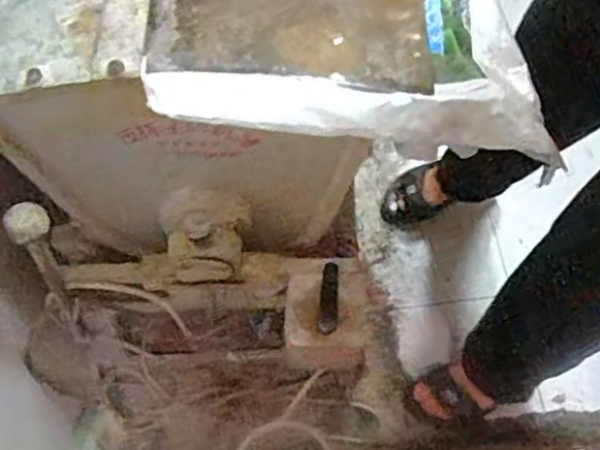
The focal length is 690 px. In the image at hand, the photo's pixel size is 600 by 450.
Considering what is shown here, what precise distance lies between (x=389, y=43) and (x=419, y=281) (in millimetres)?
718

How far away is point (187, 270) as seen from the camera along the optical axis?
0.751 m

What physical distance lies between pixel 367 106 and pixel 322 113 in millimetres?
38

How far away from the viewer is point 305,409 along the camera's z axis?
1.096 metres

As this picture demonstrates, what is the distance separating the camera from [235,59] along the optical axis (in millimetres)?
561

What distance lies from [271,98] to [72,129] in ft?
0.637

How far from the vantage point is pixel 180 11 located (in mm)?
577

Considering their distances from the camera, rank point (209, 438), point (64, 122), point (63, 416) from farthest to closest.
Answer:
1. point (209, 438)
2. point (63, 416)
3. point (64, 122)

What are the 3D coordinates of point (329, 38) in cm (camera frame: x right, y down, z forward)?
(2.6, -15.8, 57.9)

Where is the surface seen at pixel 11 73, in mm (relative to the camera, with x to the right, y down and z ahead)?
(-234, -124, 571)

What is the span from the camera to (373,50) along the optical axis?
589 millimetres

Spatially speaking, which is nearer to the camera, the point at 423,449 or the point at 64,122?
the point at 64,122

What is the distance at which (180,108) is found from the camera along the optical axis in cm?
54.1

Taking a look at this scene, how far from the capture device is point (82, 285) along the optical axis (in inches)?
31.20

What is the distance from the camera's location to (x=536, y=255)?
884mm

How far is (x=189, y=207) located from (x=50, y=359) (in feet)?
1.483

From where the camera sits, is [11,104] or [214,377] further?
[214,377]

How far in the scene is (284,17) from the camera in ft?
1.908

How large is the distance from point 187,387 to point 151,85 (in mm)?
711

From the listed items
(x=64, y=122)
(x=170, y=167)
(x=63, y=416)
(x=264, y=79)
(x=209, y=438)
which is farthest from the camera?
(x=209, y=438)

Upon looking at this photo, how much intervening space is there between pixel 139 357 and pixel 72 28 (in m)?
0.658

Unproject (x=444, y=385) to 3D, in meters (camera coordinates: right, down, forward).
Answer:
(0.243, 0.268, 1.146)

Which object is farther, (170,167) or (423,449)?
(423,449)
